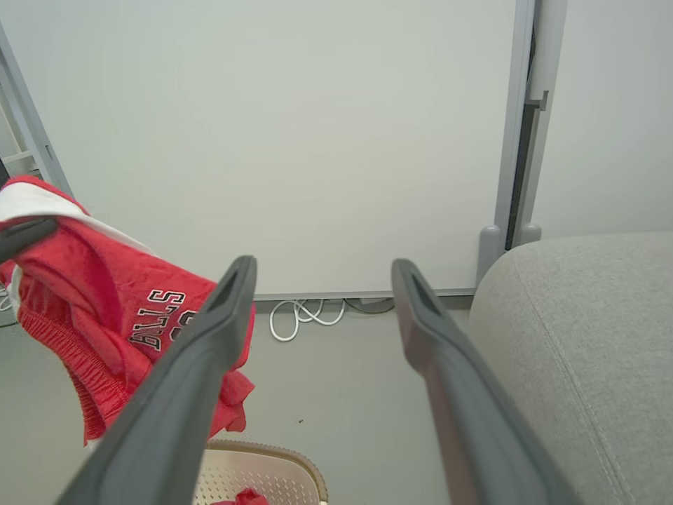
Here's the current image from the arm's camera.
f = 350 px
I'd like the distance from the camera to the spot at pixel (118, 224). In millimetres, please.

823 mm

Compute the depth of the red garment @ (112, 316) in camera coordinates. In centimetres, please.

22.6 cm

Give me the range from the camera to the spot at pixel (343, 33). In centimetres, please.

58.3 cm

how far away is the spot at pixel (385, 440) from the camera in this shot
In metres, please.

0.600 m

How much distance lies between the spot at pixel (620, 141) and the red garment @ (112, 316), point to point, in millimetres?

826 mm

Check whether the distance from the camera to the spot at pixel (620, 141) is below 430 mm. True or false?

false

